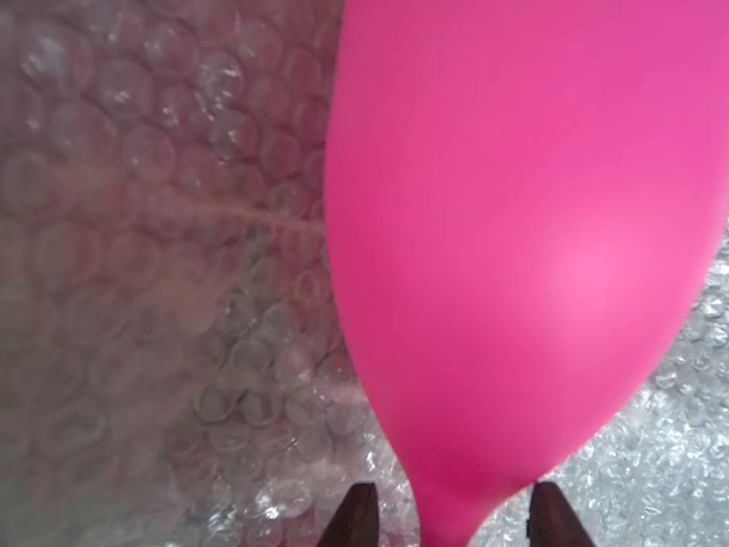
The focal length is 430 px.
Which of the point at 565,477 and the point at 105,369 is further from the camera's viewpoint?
the point at 565,477

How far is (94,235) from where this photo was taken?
115mm

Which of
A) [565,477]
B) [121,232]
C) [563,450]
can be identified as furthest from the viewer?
[565,477]

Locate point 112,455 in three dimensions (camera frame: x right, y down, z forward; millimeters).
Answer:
(-59, 41, 121)

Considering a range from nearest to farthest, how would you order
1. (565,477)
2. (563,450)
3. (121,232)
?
(563,450) → (121,232) → (565,477)

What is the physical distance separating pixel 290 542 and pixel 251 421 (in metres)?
0.04

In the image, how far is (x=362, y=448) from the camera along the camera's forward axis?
0.13 meters

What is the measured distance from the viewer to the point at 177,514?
0.12 m

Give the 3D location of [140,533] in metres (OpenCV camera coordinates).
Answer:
(-0.054, 0.061, 0.124)

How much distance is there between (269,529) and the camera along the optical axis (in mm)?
130

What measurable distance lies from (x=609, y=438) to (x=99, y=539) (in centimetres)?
15.9

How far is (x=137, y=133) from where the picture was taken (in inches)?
4.48

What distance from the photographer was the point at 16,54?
0.11 meters

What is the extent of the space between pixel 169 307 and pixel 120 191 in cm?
2.8

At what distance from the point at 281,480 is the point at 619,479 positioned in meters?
0.13

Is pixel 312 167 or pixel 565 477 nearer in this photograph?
pixel 312 167

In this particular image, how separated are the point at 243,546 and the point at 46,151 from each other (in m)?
0.10

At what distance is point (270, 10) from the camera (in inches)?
4.56

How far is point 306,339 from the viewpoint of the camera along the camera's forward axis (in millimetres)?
127

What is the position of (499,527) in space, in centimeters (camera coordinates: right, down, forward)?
(4.8, 8.3, 14.7)

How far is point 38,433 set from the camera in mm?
117

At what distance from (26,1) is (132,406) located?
0.285 feet
